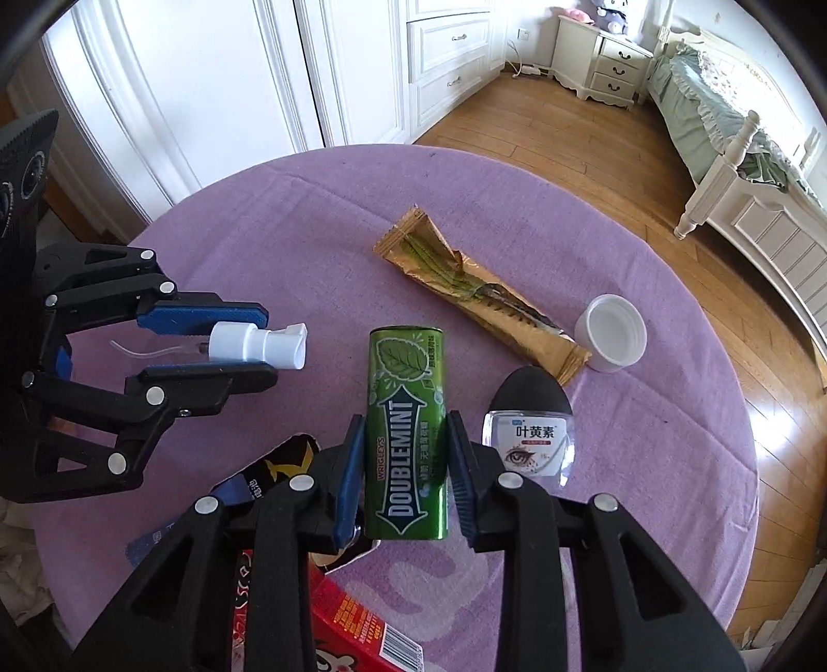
Prompt: Tell me the width of the green can in the real world.
Response: approximately 28 mm

Prompt: Guess how far the yellow wrapper is from the lens.
Response: approximately 156 mm

Prompt: Checking: how far is the green can from my camera right now?
Response: approximately 107 mm

